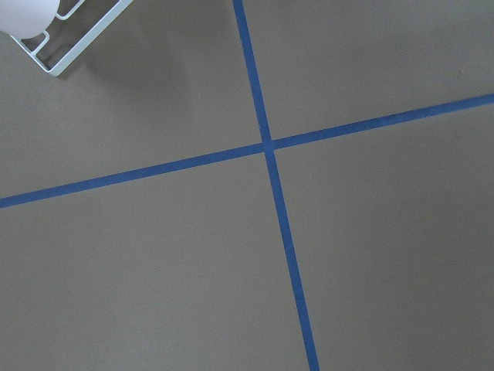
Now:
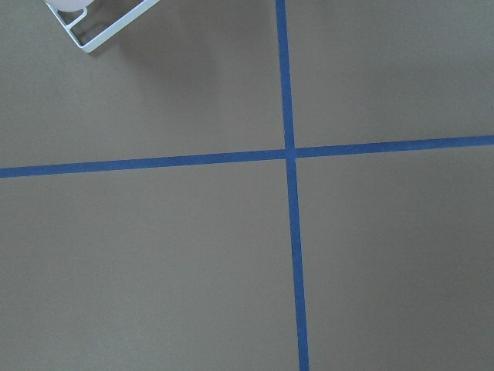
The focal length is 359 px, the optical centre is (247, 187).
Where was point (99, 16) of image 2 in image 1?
[62, 39]
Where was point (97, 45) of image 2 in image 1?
[65, 67]
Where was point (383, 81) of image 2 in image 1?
[349, 62]
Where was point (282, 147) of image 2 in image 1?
[259, 141]
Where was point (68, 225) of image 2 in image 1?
[60, 248]
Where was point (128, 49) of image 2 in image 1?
[95, 66]
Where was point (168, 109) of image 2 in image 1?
[142, 120]
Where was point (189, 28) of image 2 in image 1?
[152, 38]
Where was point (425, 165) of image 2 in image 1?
[403, 139]
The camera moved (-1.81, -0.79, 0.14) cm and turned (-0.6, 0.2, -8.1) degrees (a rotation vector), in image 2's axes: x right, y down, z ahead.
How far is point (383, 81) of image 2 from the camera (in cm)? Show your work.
In image 1: (349, 62)
Lens distortion: small
Corrected for the turn = (349, 62) rotated by (0.6, -0.2, 8.1) degrees = (365, 74)
Disparity in x = 365 - 383 = -18 px
Pixels from centre = 365 - 247 = 118 px
Depth = (focal length · move right - pixels from centre · move ahead) / disparity = (359 · (-1.81) - 118 · 0.14) / (-18) = (-649.79 - 16.52) / (-18) = -666.31 / (-18) = 37.0 cm
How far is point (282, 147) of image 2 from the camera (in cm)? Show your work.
In image 1: (259, 141)
Lens distortion: small
Corrected for the turn = (259, 141) rotated by (0.6, -0.2, 8.1) degrees = (264, 139)
Disparity in x = 264 - 282 = -18 px
Pixels from centre = 264 - 247 = 17 px
Depth = (focal length · move right - pixels from centre · move ahead) / disparity = (359 · (-1.81) - 17 · 0.14) / (-18) = (-649.79 - 2.38) / (-18) = -652.17 / (-18) = 36.2 cm
